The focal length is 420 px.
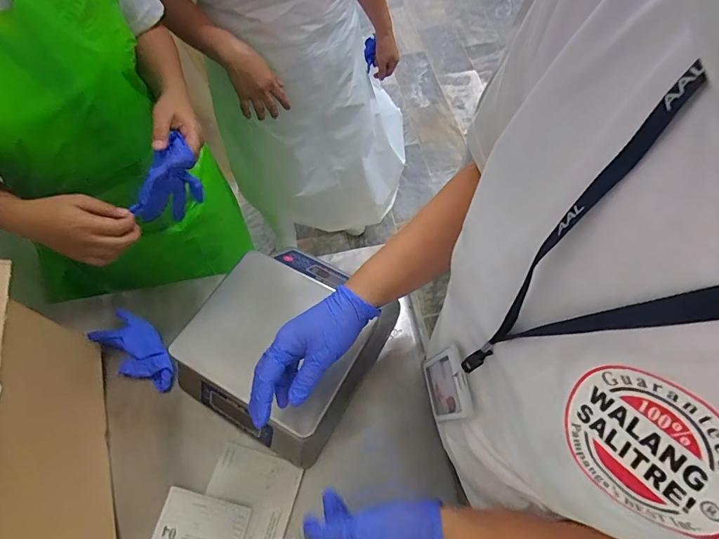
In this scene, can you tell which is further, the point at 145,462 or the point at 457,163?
the point at 457,163

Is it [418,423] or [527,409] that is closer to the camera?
[527,409]

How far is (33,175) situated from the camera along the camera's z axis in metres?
0.604

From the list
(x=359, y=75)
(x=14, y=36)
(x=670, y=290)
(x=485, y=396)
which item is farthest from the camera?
(x=359, y=75)

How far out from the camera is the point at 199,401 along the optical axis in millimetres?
596

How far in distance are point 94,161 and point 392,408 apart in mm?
559

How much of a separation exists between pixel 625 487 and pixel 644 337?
0.275ft

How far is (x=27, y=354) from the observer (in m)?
0.541

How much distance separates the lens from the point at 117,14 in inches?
23.06

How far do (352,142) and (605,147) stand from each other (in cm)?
93.6

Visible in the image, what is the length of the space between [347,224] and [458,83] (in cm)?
116.3

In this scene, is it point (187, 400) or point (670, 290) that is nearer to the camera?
point (670, 290)

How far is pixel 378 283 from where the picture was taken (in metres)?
0.425

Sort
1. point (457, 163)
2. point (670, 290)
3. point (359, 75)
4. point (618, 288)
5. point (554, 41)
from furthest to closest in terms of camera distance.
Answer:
point (457, 163) > point (359, 75) > point (554, 41) > point (618, 288) > point (670, 290)

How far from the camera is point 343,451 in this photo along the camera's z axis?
1.928 feet

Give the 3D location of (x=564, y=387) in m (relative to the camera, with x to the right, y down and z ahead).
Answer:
(0.122, 0.070, 0.249)

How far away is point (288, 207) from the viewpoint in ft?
3.856

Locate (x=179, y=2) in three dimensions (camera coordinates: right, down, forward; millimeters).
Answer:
(-329, -488, 766)

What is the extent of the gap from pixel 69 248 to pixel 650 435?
2.052ft

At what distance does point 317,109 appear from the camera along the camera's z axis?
0.967 metres

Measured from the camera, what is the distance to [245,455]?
1.913 ft

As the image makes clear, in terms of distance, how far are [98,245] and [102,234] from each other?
0.019 meters

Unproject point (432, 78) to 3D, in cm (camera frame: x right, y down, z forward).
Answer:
(34.1, -88.7, 195.0)
